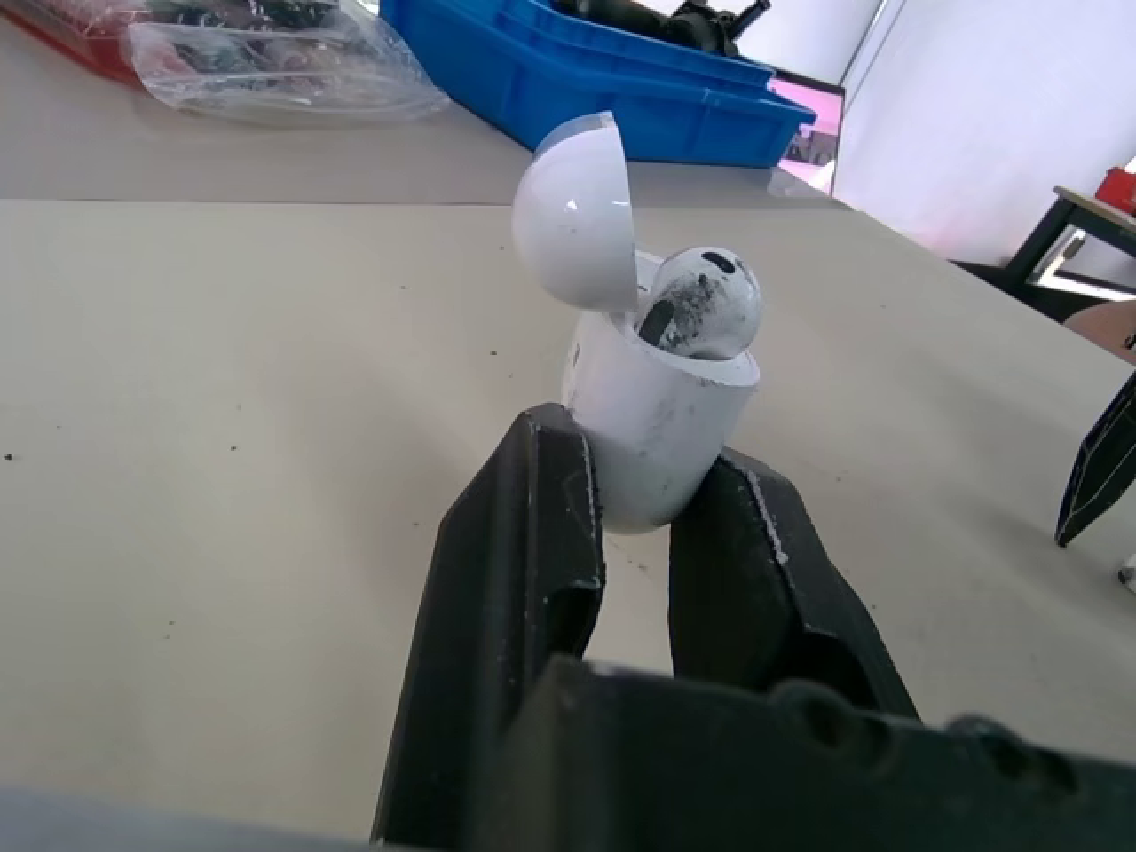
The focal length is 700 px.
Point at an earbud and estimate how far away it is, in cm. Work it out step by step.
Location: (703, 306)
Edges: (683, 355), (729, 251)
Size in pixels = √((729 − 683)² + (355 − 251)²) = 114 px
Real size ≈ 1.3 cm
Depth = focal length × real size ÷ size in pixels = 700 × 1.3 ÷ 114 = 8.0 cm
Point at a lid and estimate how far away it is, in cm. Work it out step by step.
Location: (574, 229)
Edges: (563, 125), (580, 305)
Size in pixels = √((580 − 563)² + (305 − 125)²) = 181 px
Real size ≈ 2.1 cm
Depth = focal length × real size ÷ size in pixels = 700 × 2.1 ÷ 181 = 8.1 cm
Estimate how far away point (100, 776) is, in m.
0.117
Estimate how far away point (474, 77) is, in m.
0.467
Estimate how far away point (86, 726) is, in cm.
12.2
